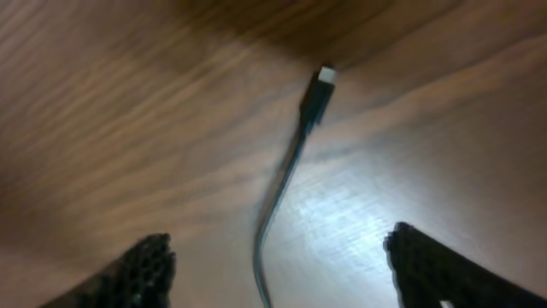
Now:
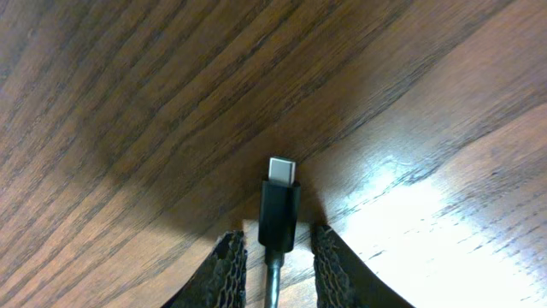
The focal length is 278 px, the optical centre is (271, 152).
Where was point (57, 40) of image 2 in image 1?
out of view
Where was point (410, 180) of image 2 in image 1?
[370, 108]
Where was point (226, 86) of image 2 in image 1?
[284, 29]
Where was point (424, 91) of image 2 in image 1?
[386, 56]
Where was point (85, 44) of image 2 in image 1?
out of view
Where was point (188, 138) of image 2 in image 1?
[253, 54]
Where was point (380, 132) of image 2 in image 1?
[359, 74]
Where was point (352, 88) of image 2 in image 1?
[350, 45]
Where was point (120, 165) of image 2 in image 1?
[207, 62]
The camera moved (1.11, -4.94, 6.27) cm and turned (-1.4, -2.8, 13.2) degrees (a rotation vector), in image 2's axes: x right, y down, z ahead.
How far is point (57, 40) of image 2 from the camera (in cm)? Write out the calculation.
Same point in image 1: out of view, so can't triangulate
Estimated depth ≈ 7.7 cm
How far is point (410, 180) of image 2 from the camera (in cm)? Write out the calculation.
Same point in image 1: (370, 108)
Lens distortion: small
With the camera's turn undone = (370, 108) rotated by (1.4, 2.8, -13.2) degrees = (372, 77)
Disparity in y = 77 - 180 = -103 px
Pixels from centre = 77 - 152 = -75 px
Depth = (focal length * move down - pixels from centre * move ahead) / disparity = (278 * (-4.94) - (-75) * 6.27) / (-103) = (-1373.32 - (-470.25)) / (-103) = -903.07 / (-103) = 8.8 cm
